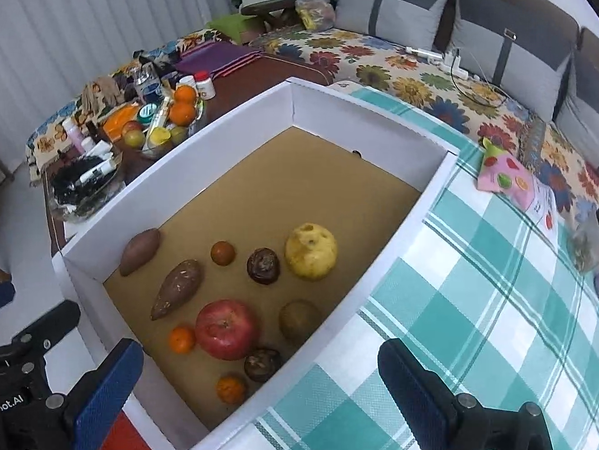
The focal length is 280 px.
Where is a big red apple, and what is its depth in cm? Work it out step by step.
Position in the image: (226, 328)
Opposite edges: (204, 306), (249, 352)
Size in the image = √((249 − 204)² + (352 − 306)²) = 64 px
Actual size ≈ 6.7 cm
Distance from the camera = focal length × actual size ÷ size in the image = 280 × 6.7 ÷ 64 = 29.3 cm
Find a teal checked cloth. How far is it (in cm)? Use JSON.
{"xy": [457, 334], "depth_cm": 27.7}
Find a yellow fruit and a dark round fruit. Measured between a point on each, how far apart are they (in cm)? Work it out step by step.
Yellow fruit: at (310, 251), depth ≈ 30.2 cm
Dark round fruit: at (262, 265), depth ≈ 33.5 cm
Difference in the image plane ≈ 5.5 cm
Depth difference = 33.5 − 30.2 = 3.3 cm
Distance = √(difference in the image plane² + depth difference²) = √(5.5² + 3.3²) = 6.4 cm
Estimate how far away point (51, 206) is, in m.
0.544
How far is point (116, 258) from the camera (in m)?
0.387
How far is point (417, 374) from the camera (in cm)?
8.0
